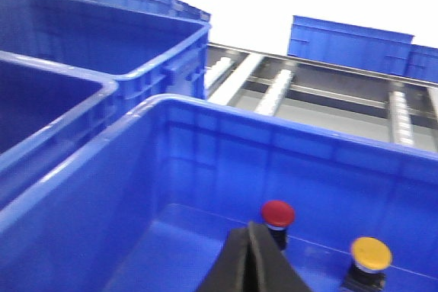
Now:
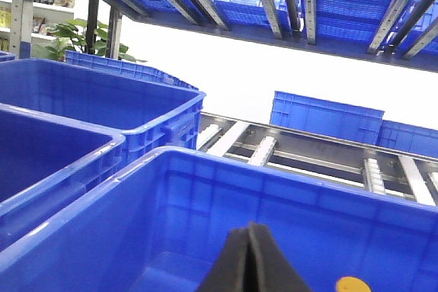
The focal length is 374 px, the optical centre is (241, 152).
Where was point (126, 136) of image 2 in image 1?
[119, 82]
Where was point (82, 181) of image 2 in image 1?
[71, 138]
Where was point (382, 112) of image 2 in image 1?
[412, 36]
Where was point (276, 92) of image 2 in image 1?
[294, 17]
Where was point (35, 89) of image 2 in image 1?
[29, 25]
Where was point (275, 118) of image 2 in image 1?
[293, 47]
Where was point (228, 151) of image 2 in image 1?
[242, 87]
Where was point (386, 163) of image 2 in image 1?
[414, 96]
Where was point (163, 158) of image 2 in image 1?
[159, 108]
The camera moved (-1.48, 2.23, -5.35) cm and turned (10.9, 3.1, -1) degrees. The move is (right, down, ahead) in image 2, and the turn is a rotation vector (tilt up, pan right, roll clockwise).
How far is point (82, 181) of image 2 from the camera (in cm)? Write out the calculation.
Same point in image 1: (71, 138)
Lens distortion: small
With the camera's turn undone = (71, 138) rotated by (-10.9, -3.1, 1) degrees = (44, 207)
Parallax in x = 44 - 82 = -38 px
Pixels from centre = 44 - 241 = -197 px
Depth = (focal length × move right - pixels from centre × move ahead) / parallax = (374 × (-1.48) - (-197) × (-5.35)) / (-38) = (-553.52 - 1053.95) / (-38) = -1607.47 / (-38) = 42.3 cm
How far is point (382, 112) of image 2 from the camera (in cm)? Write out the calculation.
Same point in image 1: (412, 36)
Lens distortion: small
With the camera's turn undone = (412, 36) rotated by (-10.9, -3.1, 1) degrees = (383, 115)
Parallax in y = 115 - 112 = 3 px, too small to triangulate
Estimated depth ≈ 146.5 cm
